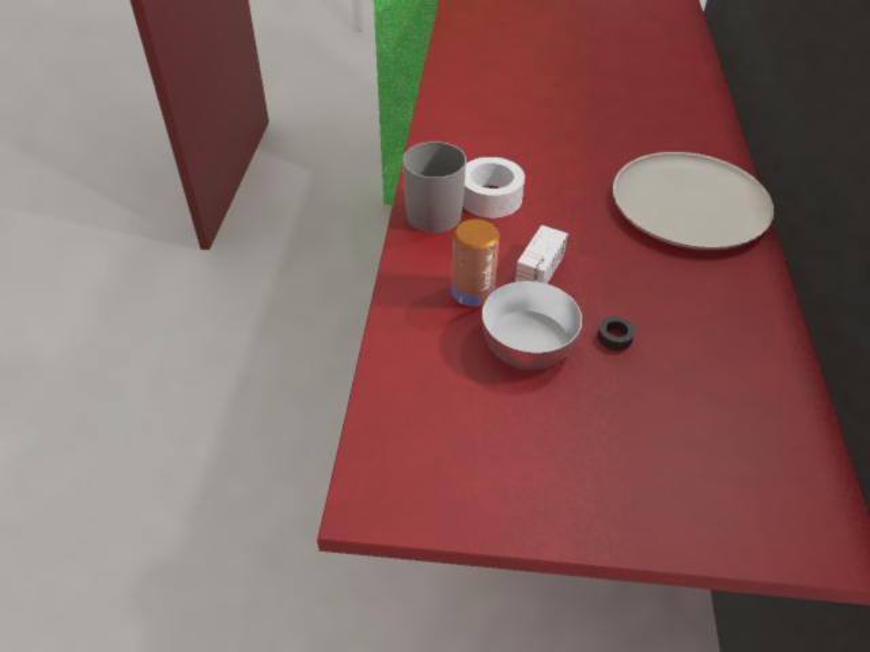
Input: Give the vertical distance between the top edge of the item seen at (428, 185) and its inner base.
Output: 11.0 centimeters
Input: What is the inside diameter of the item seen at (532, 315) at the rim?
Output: 13.7 centimeters
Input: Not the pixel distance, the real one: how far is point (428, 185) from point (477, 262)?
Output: 18.8 centimeters
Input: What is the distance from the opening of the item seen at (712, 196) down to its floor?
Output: 1.7 centimeters
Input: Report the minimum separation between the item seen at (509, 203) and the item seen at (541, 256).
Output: 9.6 centimeters
